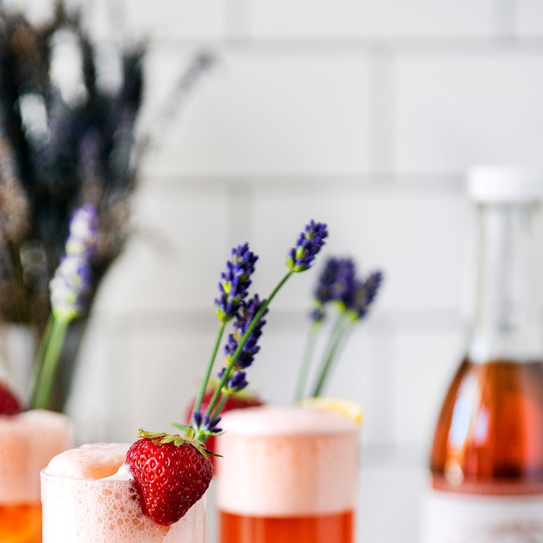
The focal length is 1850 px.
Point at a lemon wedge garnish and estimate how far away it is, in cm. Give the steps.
Location: (335, 406)
Endpoints: (300, 400), (363, 412)
Size in the image = sqrt((363 - 300)**2 + (412 - 400)**2) = 64 px
Real size ~ 2.5 cm
Depth = focal length * real size / size in the image = 1850 * 2.5 / 64 = 72.3 cm
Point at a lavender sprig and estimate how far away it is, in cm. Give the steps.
Location: (249, 332)
Endpoints: (190, 435), (317, 222)
Size in the image = sqrt((317 - 190)**2 + (435 - 222)**2) = 248 px
Real size ~ 8.0 cm
Depth = focal length * real size / size in the image = 1850 * 8.0 / 248 = 59.7 cm
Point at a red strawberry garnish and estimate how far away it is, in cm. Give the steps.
Location: (168, 475)
Endpoints: (159, 433), (177, 520)
Size in the image = sqrt((177 - 159)**2 + (520 - 433)**2) = 89 px
Real size ~ 2.8 cm
Depth = focal length * real size / size in the image = 1850 * 2.8 / 89 = 58.2 cm
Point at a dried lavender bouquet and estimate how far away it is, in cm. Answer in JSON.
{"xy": [29, 152], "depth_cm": 99.6}
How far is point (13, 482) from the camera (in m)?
0.704
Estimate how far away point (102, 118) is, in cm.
100.6
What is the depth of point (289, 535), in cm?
70.0
